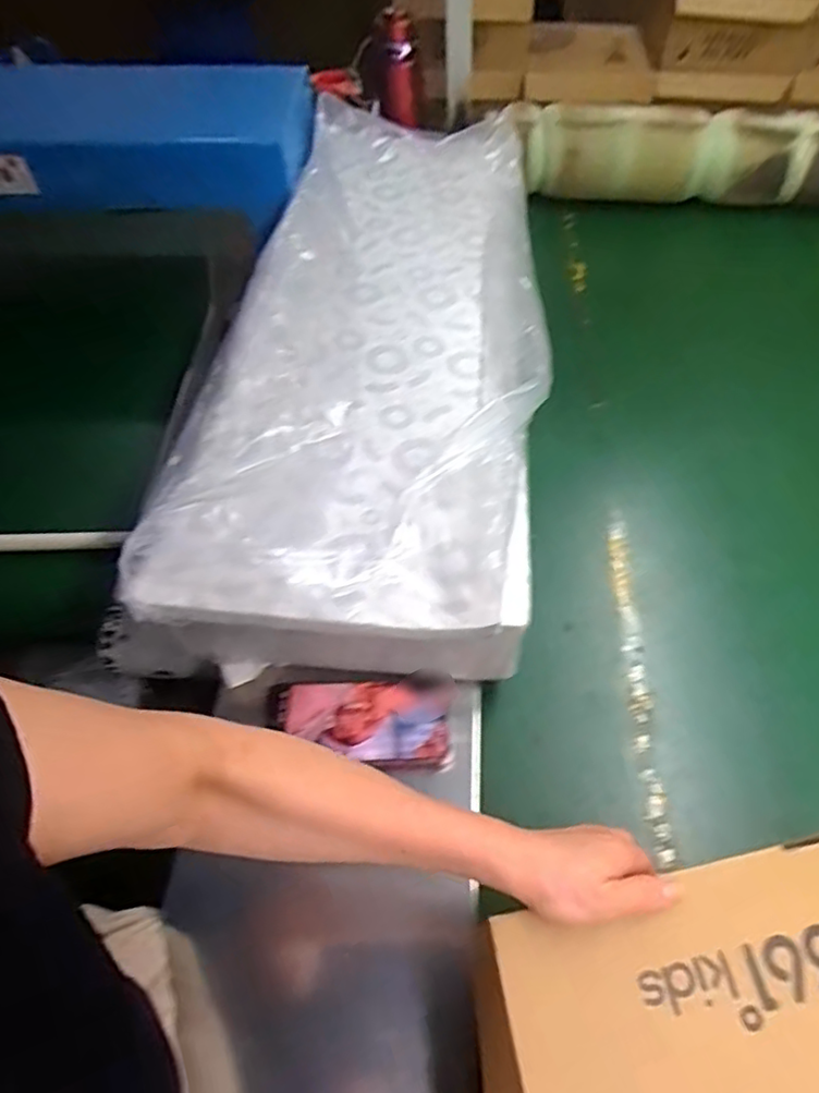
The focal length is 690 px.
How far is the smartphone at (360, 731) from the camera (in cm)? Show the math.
Edges: (272, 724), (448, 717)
Real size across the line of sight ≈ 15.4 cm
Size in pixels = √((448 - 272)² + (724 - 717)²) = 176 px
Distance from the camera = focal length × real size / size in pixels = 690 × 15.4 / 176 = 60.4 cm
